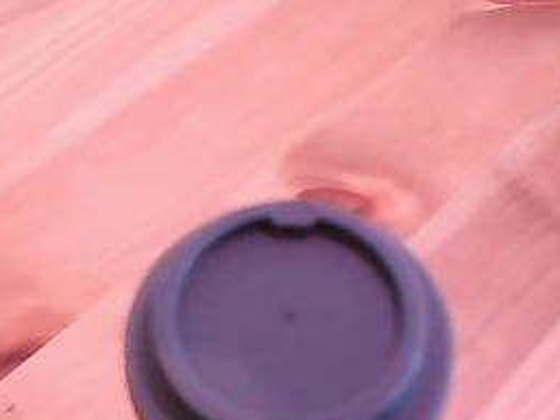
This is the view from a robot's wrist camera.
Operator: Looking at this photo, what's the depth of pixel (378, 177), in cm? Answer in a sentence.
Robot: In this image, the depth of pixel (378, 177) is roughly 29.4 cm.
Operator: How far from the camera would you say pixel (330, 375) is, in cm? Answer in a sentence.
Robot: The camera sees pixel (330, 375) at a depth of 9.0 cm.
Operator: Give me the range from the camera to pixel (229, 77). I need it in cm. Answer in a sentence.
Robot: Seen from the camera, pixel (229, 77) lies at a depth of 31.0 cm.
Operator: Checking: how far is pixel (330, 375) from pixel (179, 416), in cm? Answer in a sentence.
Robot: The straight-line distance between pixel (330, 375) and pixel (179, 416) is 1.4 cm.
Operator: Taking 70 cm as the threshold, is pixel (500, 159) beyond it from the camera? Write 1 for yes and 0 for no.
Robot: 0
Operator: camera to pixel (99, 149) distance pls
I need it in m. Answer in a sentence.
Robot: The depth of pixel (99, 149) is 0.286 m.
